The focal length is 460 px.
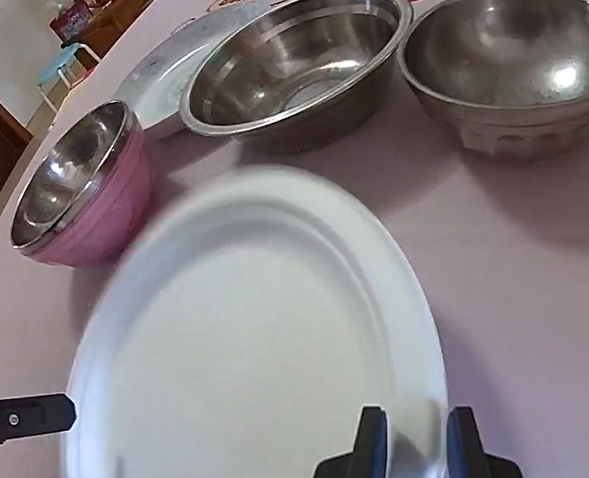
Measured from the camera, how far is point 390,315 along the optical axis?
13.6 centimetres

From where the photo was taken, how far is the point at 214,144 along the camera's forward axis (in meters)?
0.33

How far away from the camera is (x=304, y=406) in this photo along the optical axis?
0.517 ft

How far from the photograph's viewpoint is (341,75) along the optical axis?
1.006 ft

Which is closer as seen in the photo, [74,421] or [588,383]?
[588,383]

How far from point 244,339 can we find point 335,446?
6.2 centimetres

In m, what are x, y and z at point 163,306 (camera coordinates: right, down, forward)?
(-0.067, 0.032, 0.225)

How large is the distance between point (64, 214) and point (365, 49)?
0.709ft

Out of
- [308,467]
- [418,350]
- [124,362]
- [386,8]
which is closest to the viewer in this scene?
[418,350]

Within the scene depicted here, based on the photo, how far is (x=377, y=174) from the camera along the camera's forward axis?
0.24 meters

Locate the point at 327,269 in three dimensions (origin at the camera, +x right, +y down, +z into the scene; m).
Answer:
(0.012, 0.011, 0.171)

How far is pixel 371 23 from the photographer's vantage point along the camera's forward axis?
0.918 feet

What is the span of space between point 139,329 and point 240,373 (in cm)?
7.8

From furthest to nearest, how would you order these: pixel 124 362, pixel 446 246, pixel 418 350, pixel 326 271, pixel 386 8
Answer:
pixel 386 8 → pixel 124 362 → pixel 446 246 → pixel 326 271 → pixel 418 350

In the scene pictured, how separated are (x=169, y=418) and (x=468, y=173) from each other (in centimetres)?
18.5

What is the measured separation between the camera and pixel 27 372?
0.30 m

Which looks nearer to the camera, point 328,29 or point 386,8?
point 386,8

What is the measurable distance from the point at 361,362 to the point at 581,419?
8.5 cm

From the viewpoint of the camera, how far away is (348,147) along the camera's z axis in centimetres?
26.1

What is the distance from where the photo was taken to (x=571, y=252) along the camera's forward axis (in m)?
0.17

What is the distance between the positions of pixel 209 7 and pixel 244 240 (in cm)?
45.5

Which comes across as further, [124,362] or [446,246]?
[124,362]

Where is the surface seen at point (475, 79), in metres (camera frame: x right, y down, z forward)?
(0.085, -0.083, 0.208)
